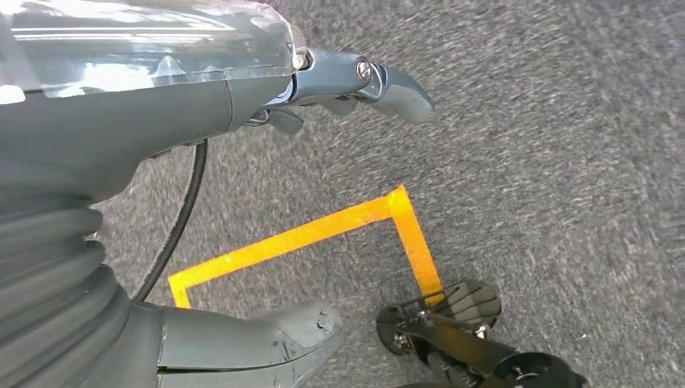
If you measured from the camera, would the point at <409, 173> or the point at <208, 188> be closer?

The point at <409, 173> is the nearer one.

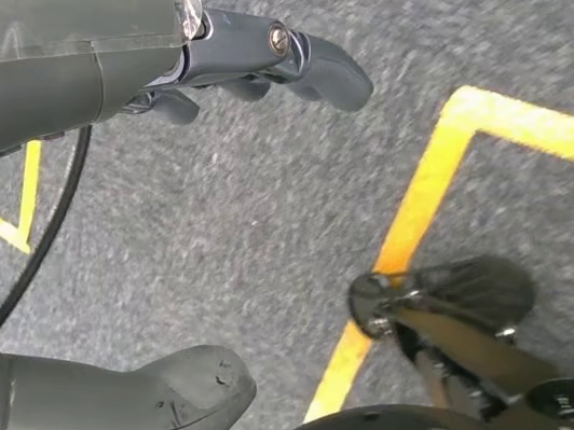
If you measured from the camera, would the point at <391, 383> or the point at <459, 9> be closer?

The point at <459, 9> is the nearer one.

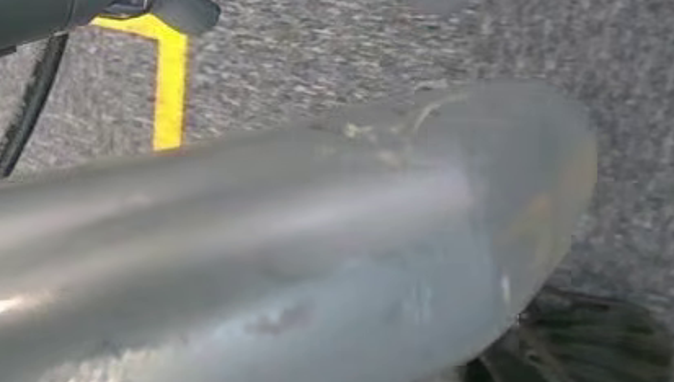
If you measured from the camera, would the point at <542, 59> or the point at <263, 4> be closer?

The point at <542, 59> is the nearer one.

